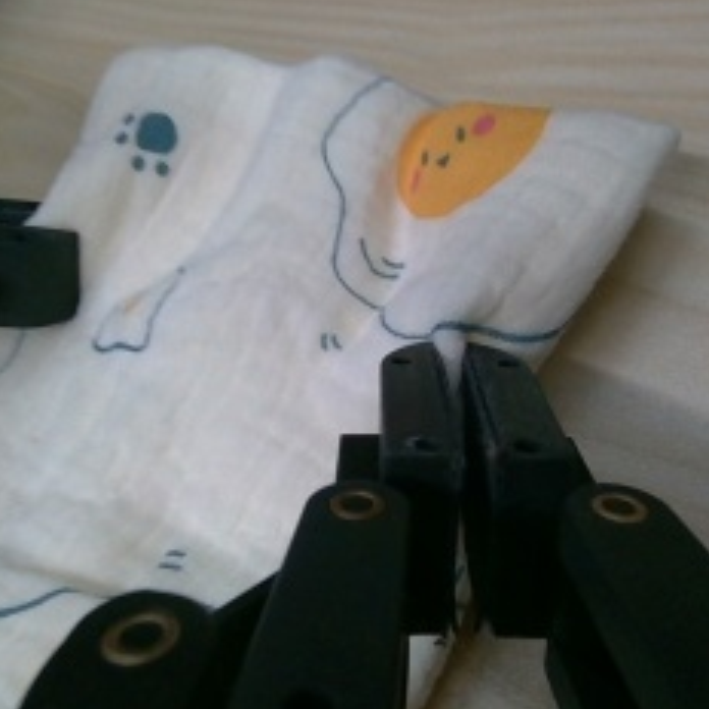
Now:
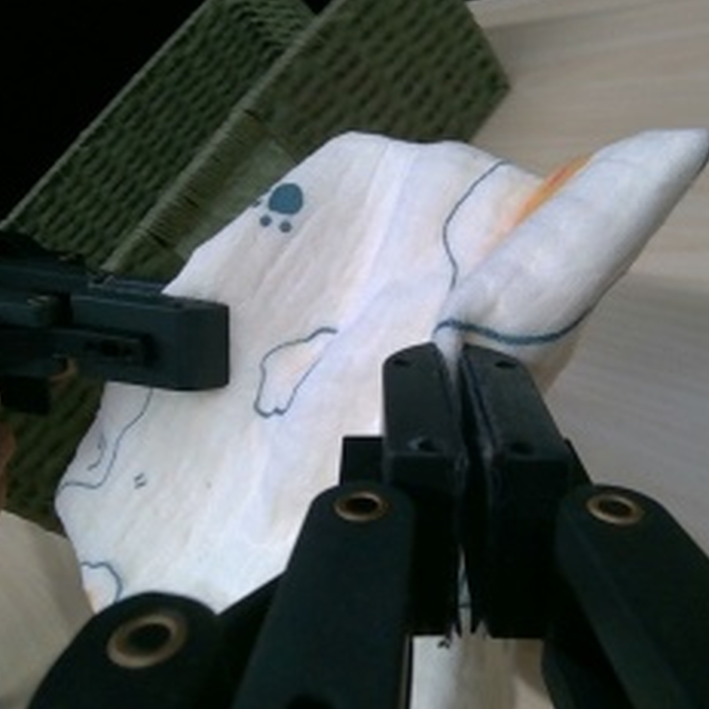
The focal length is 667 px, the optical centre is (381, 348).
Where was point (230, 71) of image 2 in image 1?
out of view
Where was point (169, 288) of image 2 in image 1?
moved
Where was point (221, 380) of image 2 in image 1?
moved
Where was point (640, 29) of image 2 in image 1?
out of view
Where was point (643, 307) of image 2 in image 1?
out of view
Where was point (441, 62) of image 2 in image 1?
out of view
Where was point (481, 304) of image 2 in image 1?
moved
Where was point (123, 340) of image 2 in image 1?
moved
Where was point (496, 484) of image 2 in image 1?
on the gripper
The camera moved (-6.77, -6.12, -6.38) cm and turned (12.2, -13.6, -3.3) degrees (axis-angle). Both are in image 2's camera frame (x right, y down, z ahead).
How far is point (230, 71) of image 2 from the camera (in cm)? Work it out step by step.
In image 1: out of view, so can't triangulate
Depth ≈ 58.2 cm
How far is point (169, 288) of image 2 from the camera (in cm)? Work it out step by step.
In image 1: it moved, so can't triangulate
Depth ≈ 18.4 cm
